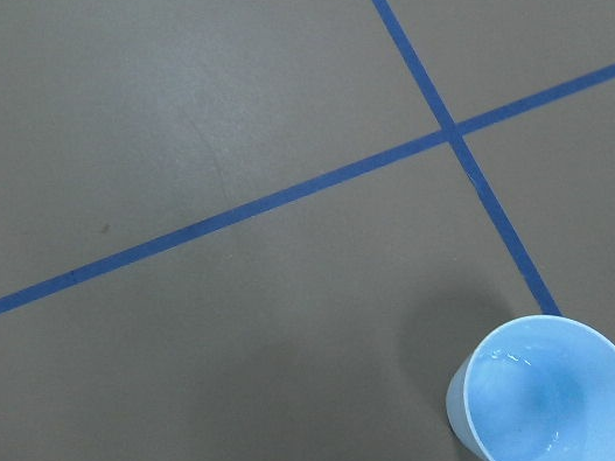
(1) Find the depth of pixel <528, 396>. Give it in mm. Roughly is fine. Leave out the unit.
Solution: 297
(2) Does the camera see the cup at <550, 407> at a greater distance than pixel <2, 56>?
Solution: no
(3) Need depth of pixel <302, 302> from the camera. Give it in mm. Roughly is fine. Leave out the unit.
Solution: 327
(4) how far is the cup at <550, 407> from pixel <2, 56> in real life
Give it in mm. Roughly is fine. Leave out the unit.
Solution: 437
